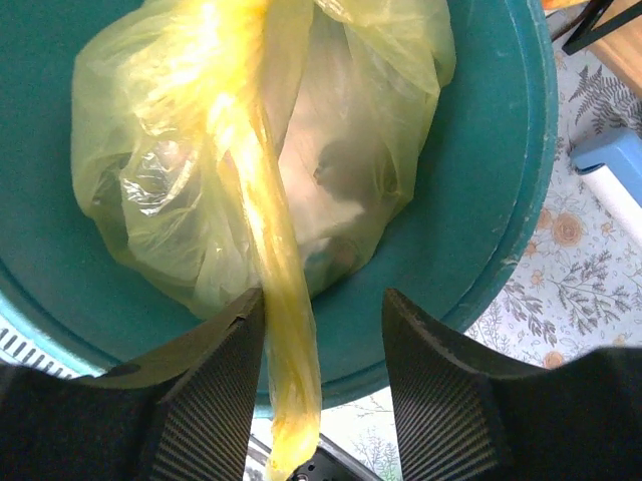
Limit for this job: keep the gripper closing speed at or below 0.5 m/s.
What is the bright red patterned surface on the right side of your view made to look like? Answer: It isn't bright red; it's whitish with a plant pattern.
Need depth of the spot at pixel [34, 269] from the camera. (in cm) Answer: approx. 15.6 cm
Which has more distance from the camera: the spot at pixel [452, 73] or the trash bag at [202, 170]? Answer: the spot at pixel [452, 73]
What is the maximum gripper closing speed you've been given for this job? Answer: 0.5 m/s
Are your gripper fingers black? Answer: Yes, they're black.
Of the spot at pixel [133, 250] and the spot at pixel [459, 408], which one is farther from the camera? Answer: the spot at pixel [133, 250]
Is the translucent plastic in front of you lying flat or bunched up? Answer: The translucent plastic is bunched up and crumpled.
Between the spot at pixel [133, 250] and the trash bag at [202, 170], what's the distance? (in cm) Answer: approx. 6.5 cm
